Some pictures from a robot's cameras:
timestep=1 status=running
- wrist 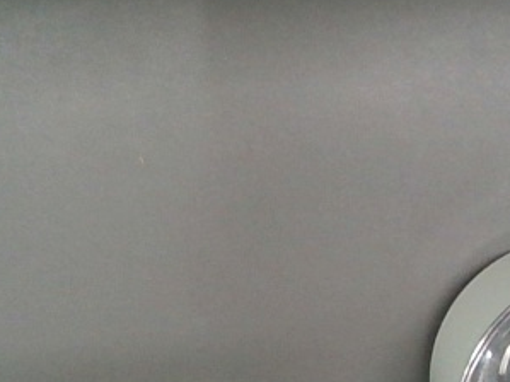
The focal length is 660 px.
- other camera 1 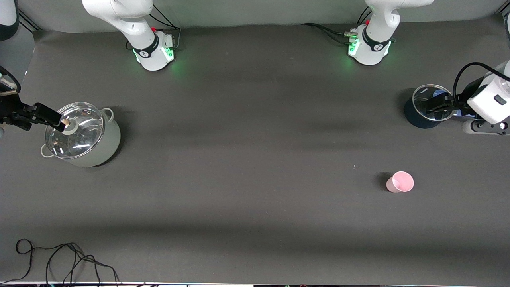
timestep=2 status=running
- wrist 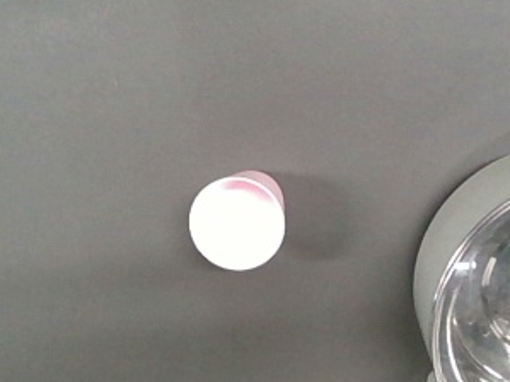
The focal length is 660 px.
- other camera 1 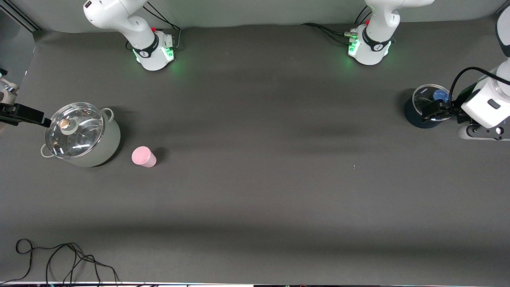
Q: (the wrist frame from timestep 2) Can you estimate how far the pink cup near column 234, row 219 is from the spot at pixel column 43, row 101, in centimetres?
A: 22.1
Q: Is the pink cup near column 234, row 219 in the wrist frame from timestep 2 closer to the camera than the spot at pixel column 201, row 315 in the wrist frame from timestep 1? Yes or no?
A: yes
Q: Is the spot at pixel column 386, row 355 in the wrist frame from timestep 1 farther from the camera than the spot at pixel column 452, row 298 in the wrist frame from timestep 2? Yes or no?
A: yes
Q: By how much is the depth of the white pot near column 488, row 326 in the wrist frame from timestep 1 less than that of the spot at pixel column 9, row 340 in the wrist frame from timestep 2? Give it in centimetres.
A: 20.9
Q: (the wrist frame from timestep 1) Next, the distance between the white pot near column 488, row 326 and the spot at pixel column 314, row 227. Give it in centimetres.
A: 18.8
